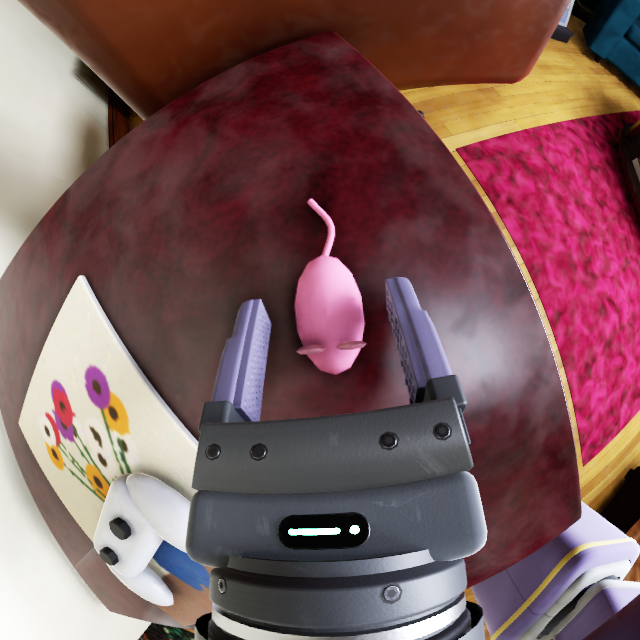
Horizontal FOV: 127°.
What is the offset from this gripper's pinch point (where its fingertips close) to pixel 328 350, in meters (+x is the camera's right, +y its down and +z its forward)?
(0.002, 0.022, -0.001)

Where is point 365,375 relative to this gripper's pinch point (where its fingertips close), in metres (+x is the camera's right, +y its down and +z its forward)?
(0.022, 0.037, 0.020)

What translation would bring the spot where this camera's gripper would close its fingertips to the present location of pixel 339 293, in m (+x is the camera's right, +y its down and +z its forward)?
(0.006, -0.004, -0.001)

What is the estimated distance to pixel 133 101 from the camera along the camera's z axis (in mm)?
188

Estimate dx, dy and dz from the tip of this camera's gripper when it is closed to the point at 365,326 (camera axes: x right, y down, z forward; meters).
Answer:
(0.022, 0.011, 0.021)

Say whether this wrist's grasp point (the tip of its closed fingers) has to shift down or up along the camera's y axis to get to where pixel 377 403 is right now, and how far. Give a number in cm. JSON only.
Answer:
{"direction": "down", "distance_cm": 5.3}

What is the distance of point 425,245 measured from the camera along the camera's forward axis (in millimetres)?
149

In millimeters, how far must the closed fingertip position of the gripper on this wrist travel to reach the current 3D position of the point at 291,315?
32

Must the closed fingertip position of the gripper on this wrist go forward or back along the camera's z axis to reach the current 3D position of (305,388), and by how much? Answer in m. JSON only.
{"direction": "forward", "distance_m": 0.023}

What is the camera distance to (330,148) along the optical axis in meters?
0.158

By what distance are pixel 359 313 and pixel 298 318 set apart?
0.094 ft

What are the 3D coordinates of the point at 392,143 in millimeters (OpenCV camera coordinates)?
(45, -110, 154)

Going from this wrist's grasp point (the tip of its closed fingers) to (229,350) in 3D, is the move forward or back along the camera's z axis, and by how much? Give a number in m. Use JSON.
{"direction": "back", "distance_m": 0.024}

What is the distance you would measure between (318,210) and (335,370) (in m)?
0.087

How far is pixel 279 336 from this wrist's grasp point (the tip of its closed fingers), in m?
0.039

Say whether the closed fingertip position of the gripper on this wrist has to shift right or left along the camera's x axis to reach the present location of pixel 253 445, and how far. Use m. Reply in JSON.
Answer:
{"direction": "left", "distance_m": 0.019}

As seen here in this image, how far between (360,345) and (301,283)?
4.1 centimetres

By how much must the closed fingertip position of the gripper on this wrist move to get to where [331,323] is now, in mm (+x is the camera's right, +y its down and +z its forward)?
(3, 10, -3)

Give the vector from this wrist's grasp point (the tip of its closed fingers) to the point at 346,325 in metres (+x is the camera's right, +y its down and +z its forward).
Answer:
(0.010, 0.010, -0.001)

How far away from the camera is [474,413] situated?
0.141 m
